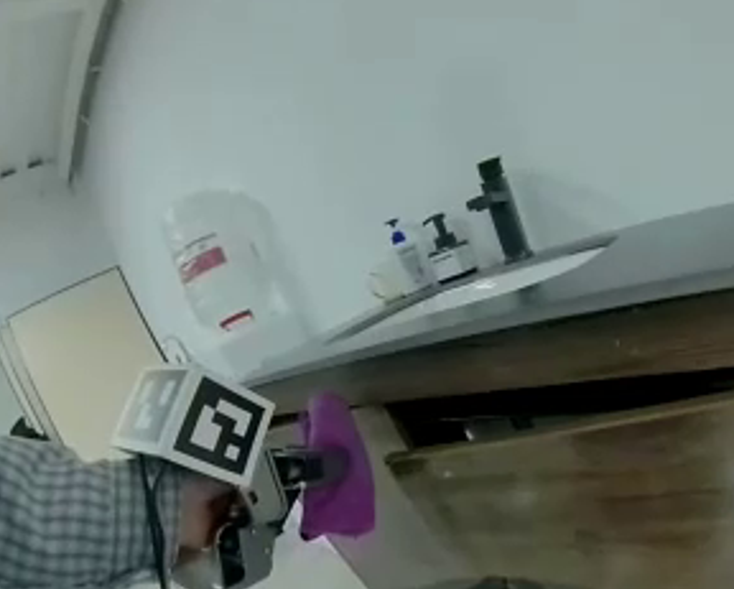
point (350, 220) distance from lens: 1093 mm
point (228, 421)-to-point (449, 284) depth gap: 554 mm
farther from lens, point (409, 62) or point (719, 495): point (409, 62)
point (419, 215) z distance from camera: 919 mm
distance camera to point (663, 274): 186 mm
point (350, 220)–point (719, 495) distance: 1025 mm
